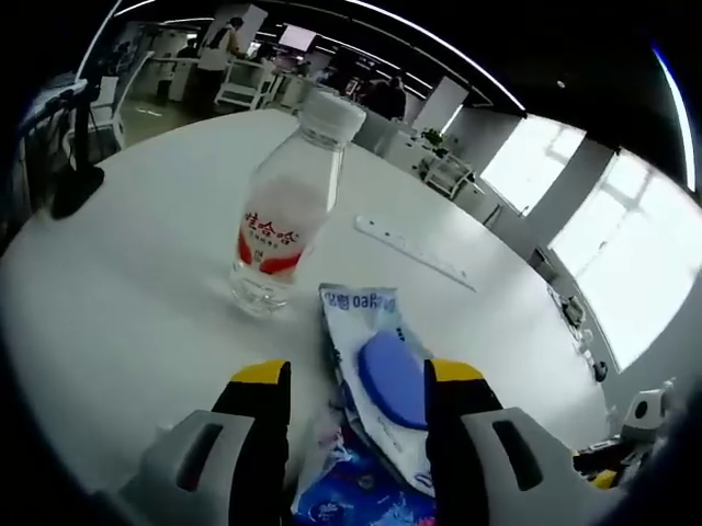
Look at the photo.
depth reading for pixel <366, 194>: 50 centimeters
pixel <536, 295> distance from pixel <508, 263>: 21 centimeters
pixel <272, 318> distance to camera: 19 centimeters
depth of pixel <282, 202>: 11 centimeters
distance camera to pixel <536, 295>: 76 centimeters
